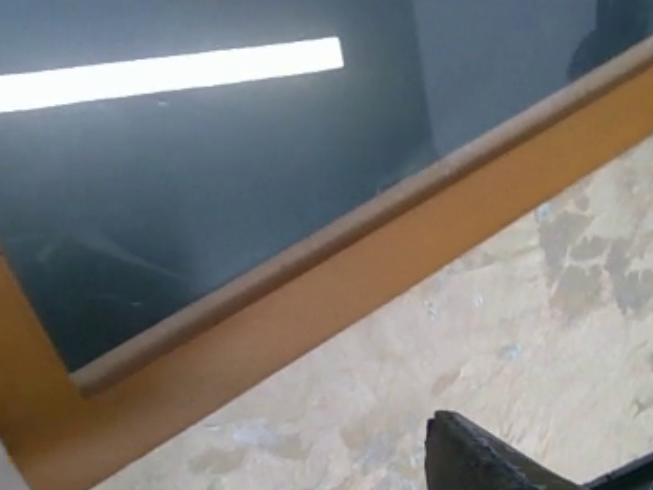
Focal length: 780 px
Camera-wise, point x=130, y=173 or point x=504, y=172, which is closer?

Point x=130, y=173

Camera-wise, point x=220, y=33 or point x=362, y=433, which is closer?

Point x=220, y=33

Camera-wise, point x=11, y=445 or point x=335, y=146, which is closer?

Point x=11, y=445

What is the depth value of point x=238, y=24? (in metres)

0.206 metres

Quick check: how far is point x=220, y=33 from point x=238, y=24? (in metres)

0.006 metres

